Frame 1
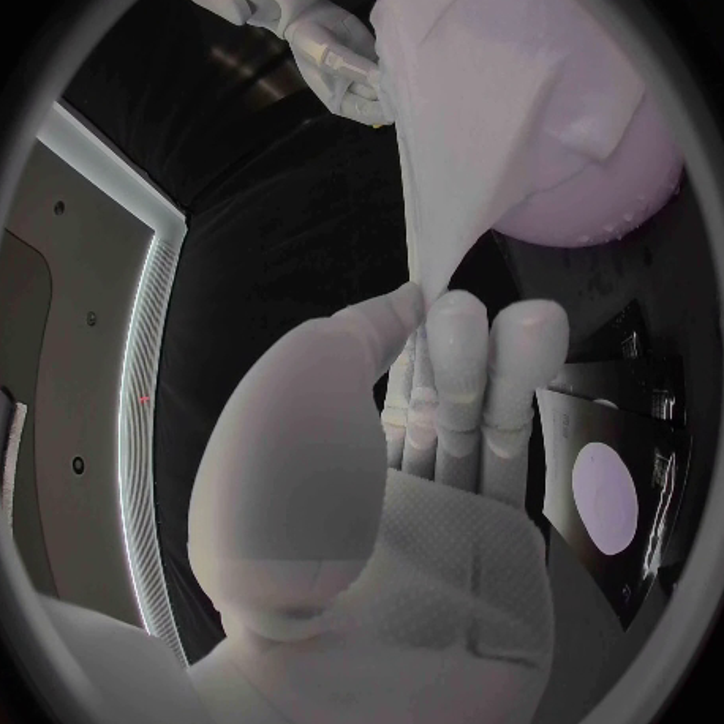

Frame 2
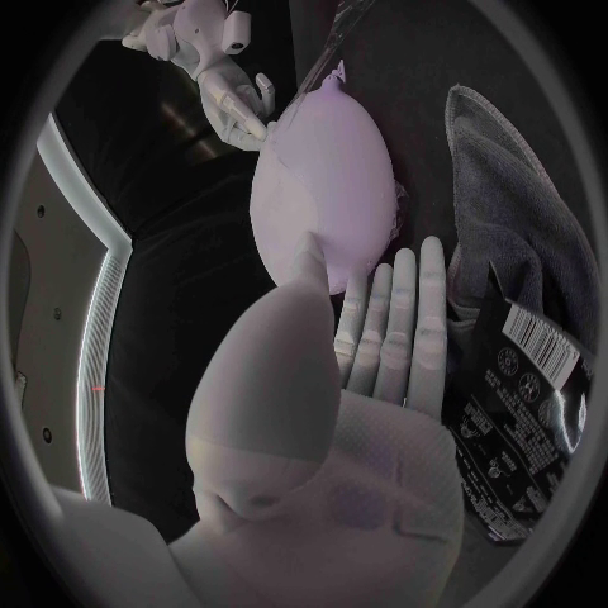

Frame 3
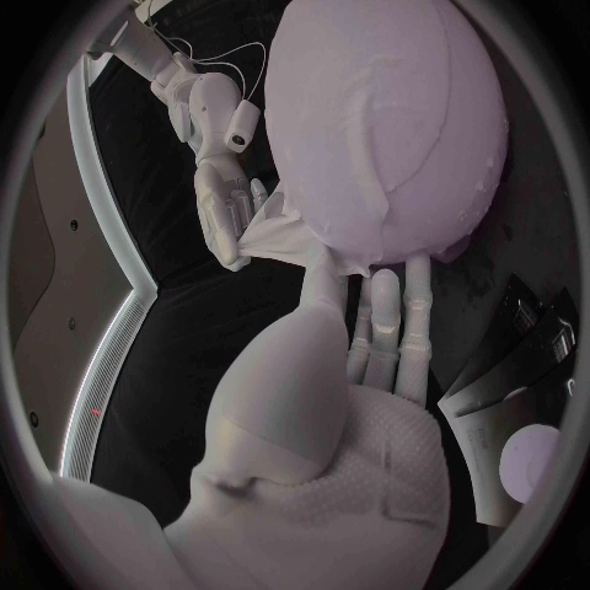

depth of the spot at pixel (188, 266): 1194 mm
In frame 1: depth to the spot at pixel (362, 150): 692 mm
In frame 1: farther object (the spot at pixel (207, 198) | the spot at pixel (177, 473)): the spot at pixel (207, 198)
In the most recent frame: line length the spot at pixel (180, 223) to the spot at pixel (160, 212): 177 mm
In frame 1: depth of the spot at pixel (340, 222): 665 mm
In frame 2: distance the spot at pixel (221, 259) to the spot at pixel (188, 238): 344 mm
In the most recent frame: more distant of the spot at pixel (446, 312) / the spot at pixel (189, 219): the spot at pixel (189, 219)
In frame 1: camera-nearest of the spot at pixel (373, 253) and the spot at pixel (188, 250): the spot at pixel (373, 253)
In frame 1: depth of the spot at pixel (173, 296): 963 mm
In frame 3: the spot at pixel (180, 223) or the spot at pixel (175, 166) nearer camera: the spot at pixel (175, 166)
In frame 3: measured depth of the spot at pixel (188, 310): 908 mm
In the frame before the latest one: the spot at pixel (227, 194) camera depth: 971 mm
